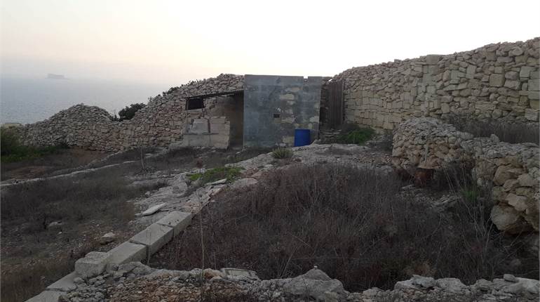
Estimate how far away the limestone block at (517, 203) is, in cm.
373.8
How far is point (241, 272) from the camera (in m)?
3.270
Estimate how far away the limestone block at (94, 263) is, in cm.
344.3
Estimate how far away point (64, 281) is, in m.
3.338
